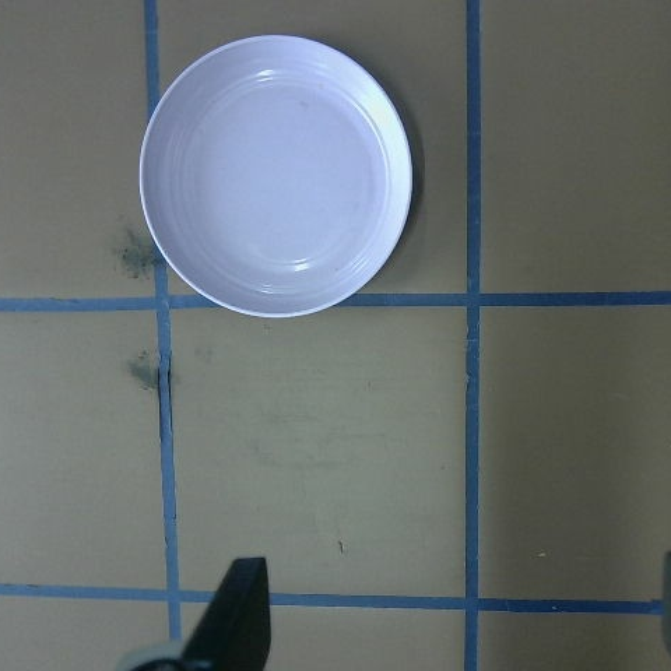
The breadth of the lavender plate seen at x=277, y=175 is about 7.8 in.
